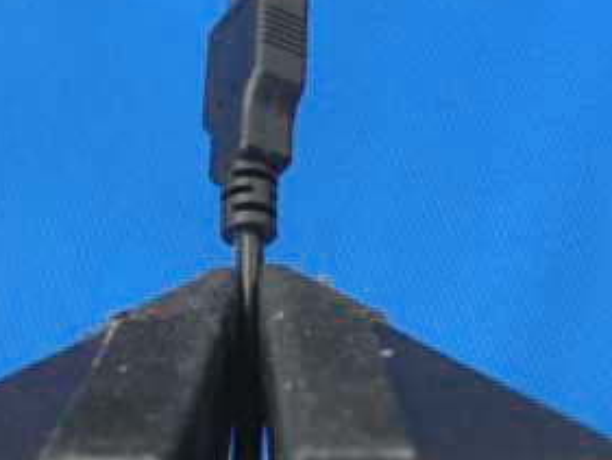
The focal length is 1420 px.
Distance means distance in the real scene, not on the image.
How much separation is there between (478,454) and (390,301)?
0.563ft

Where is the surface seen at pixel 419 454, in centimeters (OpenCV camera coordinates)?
(0.8, 1.5, 9.5)

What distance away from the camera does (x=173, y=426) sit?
0.314 ft

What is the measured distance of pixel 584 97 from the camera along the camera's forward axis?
0.959 ft

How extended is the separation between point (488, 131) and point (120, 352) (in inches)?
7.03

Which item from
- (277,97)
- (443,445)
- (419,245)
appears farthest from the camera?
(419,245)

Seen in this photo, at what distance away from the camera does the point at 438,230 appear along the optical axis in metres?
0.28

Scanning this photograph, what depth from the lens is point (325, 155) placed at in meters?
0.28

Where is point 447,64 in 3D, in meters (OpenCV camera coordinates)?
(0.029, -0.034, 0.293)

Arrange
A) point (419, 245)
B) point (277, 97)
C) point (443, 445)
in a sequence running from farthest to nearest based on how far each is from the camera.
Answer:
point (419, 245) > point (277, 97) > point (443, 445)

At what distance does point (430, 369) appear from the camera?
113 mm

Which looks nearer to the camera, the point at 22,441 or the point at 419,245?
the point at 22,441

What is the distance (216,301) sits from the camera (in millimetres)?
132

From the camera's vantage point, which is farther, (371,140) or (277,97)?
(371,140)

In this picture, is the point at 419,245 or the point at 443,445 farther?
the point at 419,245

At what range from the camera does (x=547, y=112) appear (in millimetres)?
290

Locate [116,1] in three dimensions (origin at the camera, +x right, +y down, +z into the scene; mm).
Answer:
(-40, -48, 296)

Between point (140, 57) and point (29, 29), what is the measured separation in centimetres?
2.4

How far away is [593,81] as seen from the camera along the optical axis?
29.4 cm

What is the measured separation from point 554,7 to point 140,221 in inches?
3.98

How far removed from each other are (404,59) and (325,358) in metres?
0.18

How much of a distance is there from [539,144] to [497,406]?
0.611 ft

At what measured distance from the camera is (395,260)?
0.888ft
